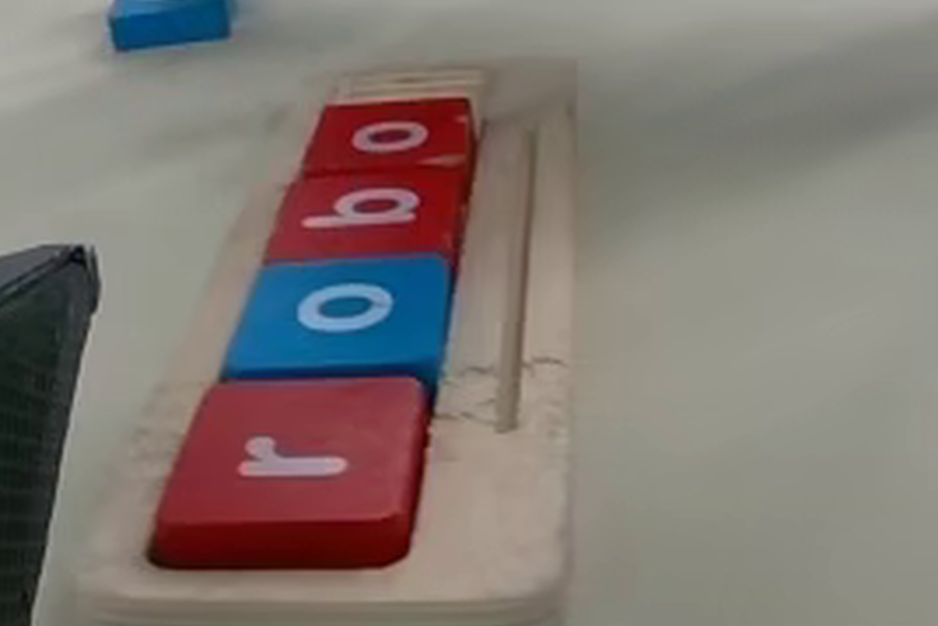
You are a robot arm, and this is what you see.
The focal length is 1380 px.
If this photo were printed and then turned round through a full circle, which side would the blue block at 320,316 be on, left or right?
Left
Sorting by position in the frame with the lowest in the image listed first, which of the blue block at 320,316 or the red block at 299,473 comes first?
The red block
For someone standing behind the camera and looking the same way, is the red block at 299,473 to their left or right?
Left
